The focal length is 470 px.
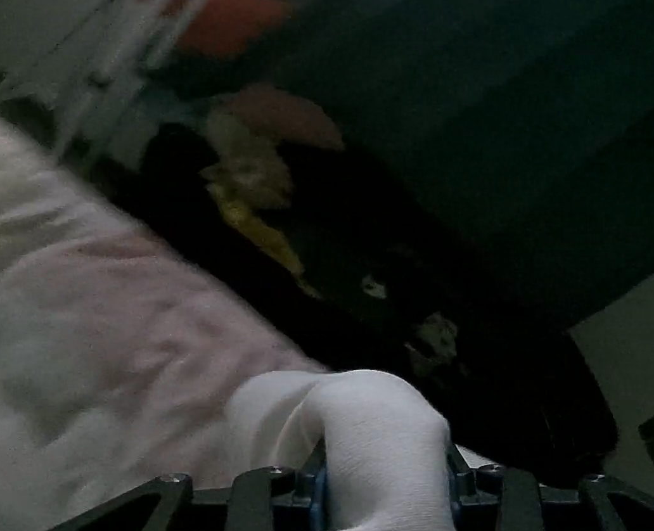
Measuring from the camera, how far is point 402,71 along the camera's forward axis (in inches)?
51.90

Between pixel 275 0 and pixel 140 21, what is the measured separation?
313 mm

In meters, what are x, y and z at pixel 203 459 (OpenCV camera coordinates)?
(-0.110, 0.162, 0.375)

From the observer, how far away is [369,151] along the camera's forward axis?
1.450 m

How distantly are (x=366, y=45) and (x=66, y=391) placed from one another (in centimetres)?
124.6

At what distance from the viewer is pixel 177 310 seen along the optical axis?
0.451m

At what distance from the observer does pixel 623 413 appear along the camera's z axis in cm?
141.9

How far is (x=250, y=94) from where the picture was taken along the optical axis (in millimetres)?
1224

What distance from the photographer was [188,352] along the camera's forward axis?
42.9cm

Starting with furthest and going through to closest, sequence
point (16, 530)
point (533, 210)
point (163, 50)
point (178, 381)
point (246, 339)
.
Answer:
point (533, 210) > point (163, 50) > point (246, 339) > point (178, 381) > point (16, 530)

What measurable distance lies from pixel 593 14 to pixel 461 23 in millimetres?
427

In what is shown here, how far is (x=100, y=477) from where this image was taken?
29.9 centimetres

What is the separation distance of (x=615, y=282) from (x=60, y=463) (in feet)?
6.583

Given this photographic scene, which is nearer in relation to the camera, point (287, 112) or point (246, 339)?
point (246, 339)

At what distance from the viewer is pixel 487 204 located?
60.27 inches

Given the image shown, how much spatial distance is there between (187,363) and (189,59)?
42.34 inches

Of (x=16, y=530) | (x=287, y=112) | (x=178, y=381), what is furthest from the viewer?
(x=287, y=112)

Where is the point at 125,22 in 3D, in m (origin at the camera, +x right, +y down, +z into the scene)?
(-0.455, -0.546, 0.884)

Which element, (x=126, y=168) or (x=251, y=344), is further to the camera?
(x=126, y=168)

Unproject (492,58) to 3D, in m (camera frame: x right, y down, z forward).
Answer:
(0.469, -0.638, 1.273)

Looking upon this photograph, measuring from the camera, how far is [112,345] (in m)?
0.373

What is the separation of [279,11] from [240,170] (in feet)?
1.249

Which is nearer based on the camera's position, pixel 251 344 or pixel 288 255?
pixel 251 344
